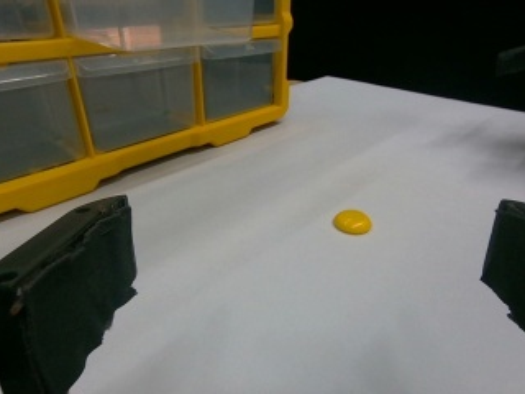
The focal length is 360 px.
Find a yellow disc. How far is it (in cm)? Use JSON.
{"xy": [351, 220], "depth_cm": 27.2}
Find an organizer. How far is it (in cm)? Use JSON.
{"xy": [79, 89], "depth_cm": 28.1}
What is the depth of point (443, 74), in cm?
66.2
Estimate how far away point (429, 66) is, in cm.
67.2
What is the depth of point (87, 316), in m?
0.07
